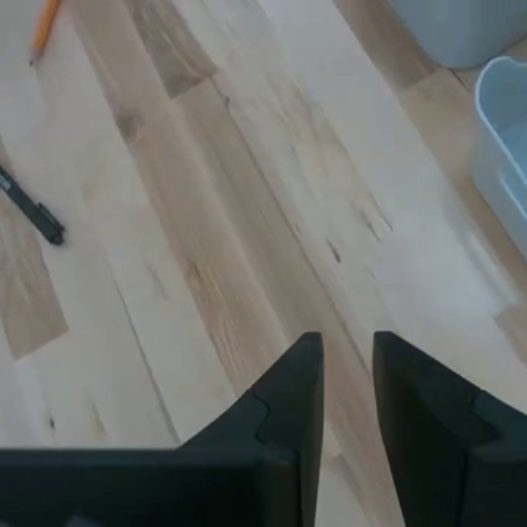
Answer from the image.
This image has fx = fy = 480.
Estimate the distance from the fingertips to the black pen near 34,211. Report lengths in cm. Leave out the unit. 30.7
